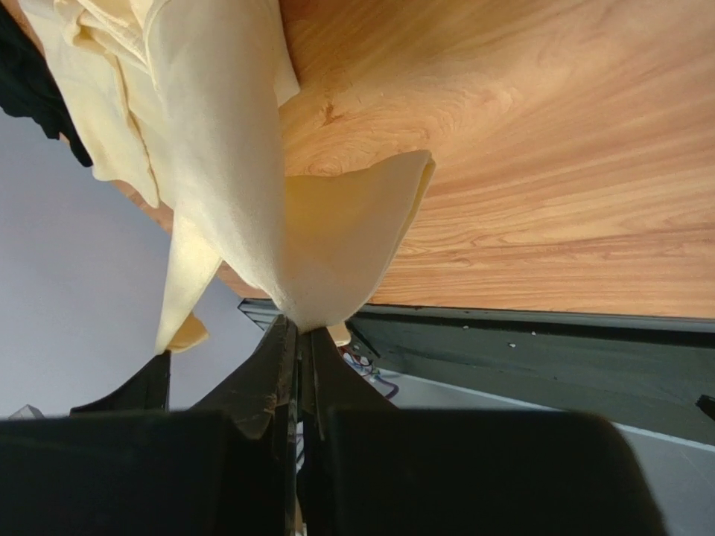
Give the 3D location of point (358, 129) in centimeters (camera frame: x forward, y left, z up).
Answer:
(31.1, 0.0, 9.0)

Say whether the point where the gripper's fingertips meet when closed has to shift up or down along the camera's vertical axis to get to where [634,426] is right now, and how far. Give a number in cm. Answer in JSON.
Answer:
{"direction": "down", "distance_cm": 11.3}

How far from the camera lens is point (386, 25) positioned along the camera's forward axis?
236 millimetres

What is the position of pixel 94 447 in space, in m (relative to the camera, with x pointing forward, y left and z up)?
(0.031, 0.018, -0.012)

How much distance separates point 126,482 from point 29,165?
3.082 feet

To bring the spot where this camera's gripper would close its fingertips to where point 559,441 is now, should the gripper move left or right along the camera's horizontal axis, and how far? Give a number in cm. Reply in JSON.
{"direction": "right", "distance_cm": 3.1}

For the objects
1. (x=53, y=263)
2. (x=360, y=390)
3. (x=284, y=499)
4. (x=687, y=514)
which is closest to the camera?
(x=284, y=499)

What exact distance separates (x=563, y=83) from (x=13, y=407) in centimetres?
90.4

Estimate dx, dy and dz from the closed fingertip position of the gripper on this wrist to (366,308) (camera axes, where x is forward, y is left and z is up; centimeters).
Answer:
(42.6, -2.7, -3.1)

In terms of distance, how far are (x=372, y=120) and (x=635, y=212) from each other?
0.149 meters

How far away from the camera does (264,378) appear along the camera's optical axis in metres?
0.091

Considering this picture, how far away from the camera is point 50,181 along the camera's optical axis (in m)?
0.783

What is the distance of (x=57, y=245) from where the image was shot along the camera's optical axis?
78.7cm

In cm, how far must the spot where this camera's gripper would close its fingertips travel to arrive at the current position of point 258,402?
7.0

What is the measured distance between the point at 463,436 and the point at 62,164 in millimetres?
947

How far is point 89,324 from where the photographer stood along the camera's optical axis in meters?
0.813

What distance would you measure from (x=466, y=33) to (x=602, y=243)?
5.45 inches

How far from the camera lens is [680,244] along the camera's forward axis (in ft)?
0.823

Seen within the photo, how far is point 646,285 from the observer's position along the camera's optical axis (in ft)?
0.940

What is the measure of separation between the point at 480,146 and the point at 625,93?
77mm

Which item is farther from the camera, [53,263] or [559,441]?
[53,263]

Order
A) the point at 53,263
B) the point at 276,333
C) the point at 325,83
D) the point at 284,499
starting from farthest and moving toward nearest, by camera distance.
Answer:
the point at 53,263 > the point at 325,83 > the point at 276,333 > the point at 284,499

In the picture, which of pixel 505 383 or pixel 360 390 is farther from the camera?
pixel 505 383

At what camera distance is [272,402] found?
7.9 centimetres

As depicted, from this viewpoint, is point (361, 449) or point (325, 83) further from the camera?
point (325, 83)

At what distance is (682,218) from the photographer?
0.238m

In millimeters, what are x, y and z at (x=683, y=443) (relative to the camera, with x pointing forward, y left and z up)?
(394, -247, -134)
